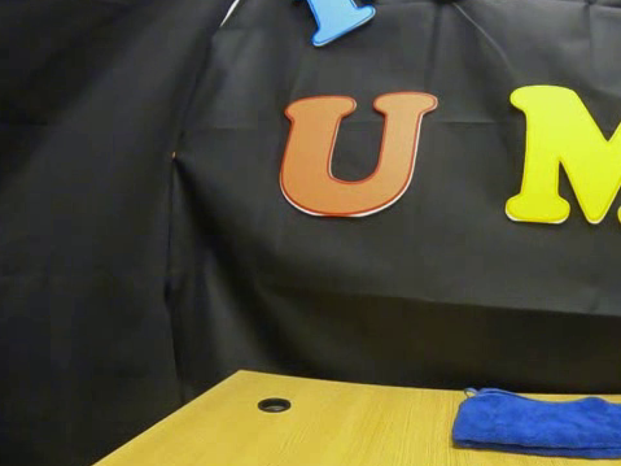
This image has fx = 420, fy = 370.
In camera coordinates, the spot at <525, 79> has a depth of 64.4 centimetres.
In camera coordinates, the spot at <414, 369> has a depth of 65.0 centimetres.
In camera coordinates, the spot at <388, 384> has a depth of 67.0 centimetres.
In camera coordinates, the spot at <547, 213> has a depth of 58.9 centimetres.
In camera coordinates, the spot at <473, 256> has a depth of 62.7 centimetres.
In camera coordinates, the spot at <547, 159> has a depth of 60.2 centimetres.
